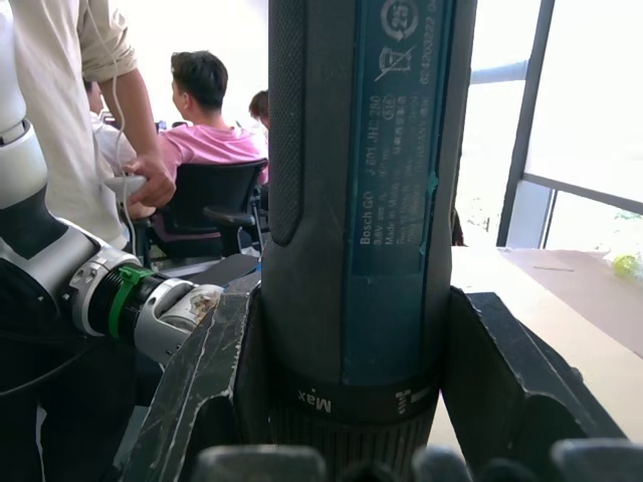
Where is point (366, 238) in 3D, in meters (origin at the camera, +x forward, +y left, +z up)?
(0.065, -0.007, 0.000)

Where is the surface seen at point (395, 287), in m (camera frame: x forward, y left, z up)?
(0.068, -0.013, -0.008)

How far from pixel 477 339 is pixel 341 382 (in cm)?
2.6

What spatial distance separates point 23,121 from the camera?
26.2 centimetres

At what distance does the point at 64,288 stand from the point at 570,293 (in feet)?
1.870

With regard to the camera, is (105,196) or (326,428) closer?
(326,428)

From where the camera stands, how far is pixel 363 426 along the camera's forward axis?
0.247 ft

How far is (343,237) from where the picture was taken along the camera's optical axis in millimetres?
65

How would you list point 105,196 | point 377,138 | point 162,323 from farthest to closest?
point 105,196, point 162,323, point 377,138

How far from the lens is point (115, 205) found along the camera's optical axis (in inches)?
28.90

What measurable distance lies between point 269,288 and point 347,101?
3.7cm

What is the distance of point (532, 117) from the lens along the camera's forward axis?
4.295 feet

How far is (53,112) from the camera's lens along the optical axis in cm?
59.4

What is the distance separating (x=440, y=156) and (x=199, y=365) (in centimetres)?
5.1

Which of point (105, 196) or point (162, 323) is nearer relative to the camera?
point (162, 323)

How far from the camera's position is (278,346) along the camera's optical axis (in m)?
0.078

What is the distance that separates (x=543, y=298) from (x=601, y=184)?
719 mm

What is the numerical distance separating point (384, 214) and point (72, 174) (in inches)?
28.10

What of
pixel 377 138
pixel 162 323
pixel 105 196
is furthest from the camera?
pixel 105 196

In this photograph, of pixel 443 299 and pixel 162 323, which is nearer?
pixel 443 299

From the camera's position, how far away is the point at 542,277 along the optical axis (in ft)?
1.891

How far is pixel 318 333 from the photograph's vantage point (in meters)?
0.071

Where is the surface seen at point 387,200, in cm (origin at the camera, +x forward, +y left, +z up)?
(6.3, -1.0, 0.6)
